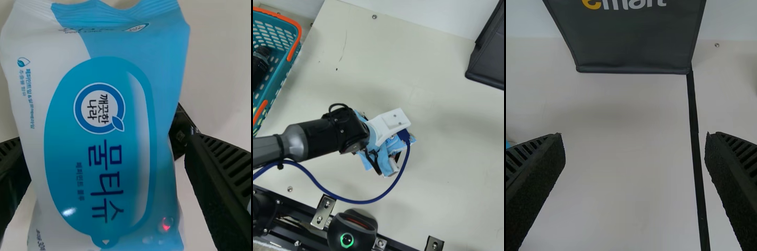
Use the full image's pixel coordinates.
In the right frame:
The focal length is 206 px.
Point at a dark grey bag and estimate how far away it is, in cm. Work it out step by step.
Pixel: (634, 47)
Edge pixels: (563, 37), (696, 37)
Size in pixels = 696 - 563 = 133 px
Physical size ≈ 29.1 cm
Distance from the camera = focal length · physical size / size in pixels = 206 · 29.1 / 133 = 45.1 cm
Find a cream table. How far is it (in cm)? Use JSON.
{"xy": [618, 183], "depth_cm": 41.8}
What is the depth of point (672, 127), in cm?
47.4
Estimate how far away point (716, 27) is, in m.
0.56
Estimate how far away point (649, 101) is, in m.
0.50
